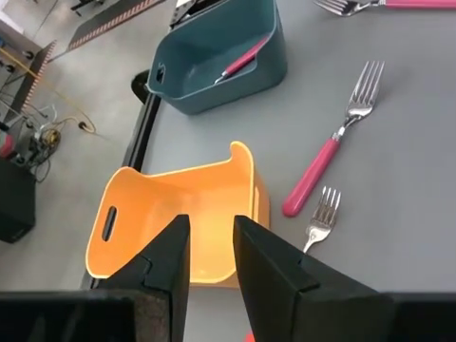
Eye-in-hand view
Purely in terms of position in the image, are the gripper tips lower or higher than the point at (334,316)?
higher

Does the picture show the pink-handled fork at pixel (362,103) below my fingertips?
no

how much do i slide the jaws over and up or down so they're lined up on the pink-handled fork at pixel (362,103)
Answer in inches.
right by 7.3 inches; up by 0.5 inches

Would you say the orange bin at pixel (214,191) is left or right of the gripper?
right

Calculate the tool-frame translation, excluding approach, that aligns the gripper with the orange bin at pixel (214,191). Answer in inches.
right by 1.1 inches; down by 3.9 inches

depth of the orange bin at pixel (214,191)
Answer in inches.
15.5 inches

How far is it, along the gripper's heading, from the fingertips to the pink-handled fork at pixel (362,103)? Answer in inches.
9.8 inches

